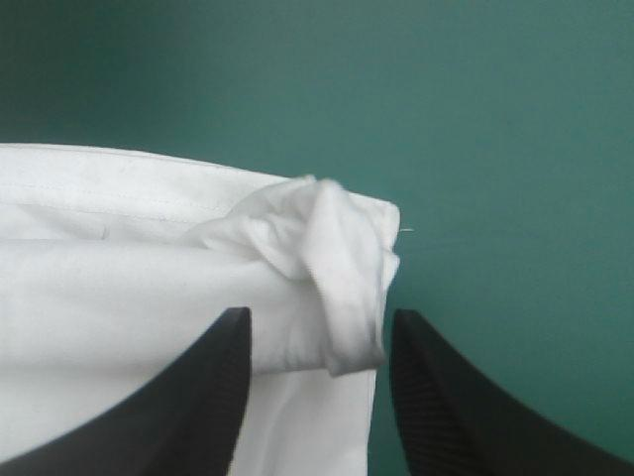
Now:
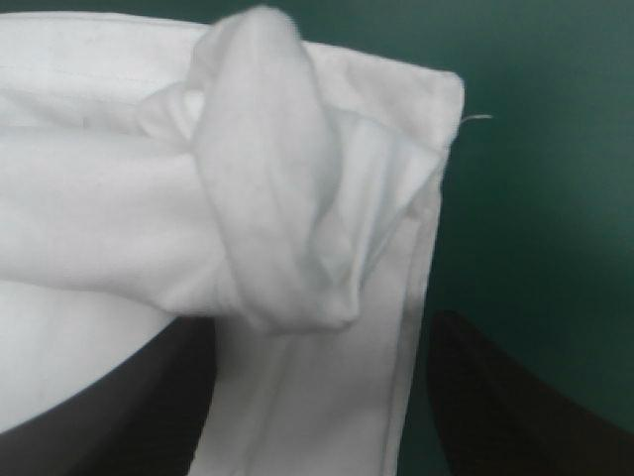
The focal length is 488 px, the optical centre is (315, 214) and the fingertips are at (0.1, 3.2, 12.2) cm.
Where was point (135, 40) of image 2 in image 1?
[162, 172]
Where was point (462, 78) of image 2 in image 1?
[397, 206]
